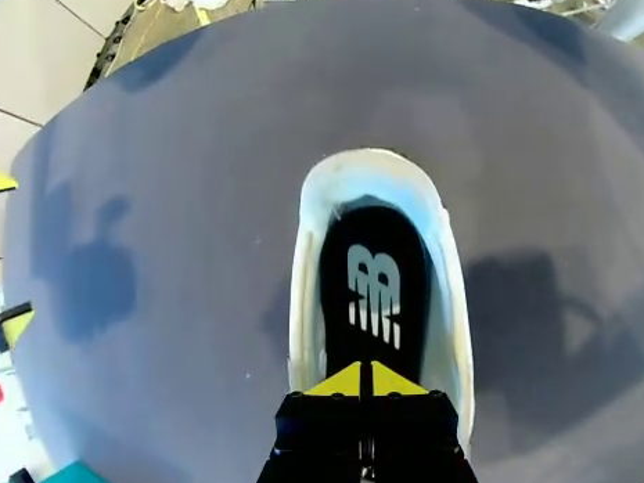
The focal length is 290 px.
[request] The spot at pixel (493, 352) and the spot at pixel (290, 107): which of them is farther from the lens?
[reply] the spot at pixel (290, 107)
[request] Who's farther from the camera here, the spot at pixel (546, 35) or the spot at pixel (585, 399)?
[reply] the spot at pixel (546, 35)
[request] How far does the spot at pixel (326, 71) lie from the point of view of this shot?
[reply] approximately 21.7 centimeters
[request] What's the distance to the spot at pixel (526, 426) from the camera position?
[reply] approximately 16.1 centimeters
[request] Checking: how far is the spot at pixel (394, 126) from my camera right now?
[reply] approximately 20.2 centimeters
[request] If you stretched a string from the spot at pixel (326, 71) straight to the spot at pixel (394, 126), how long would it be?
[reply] approximately 7.9 centimeters
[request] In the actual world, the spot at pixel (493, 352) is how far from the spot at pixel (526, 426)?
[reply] approximately 8.6 centimeters
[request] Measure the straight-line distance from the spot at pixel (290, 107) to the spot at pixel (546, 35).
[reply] approximately 27.1 centimeters
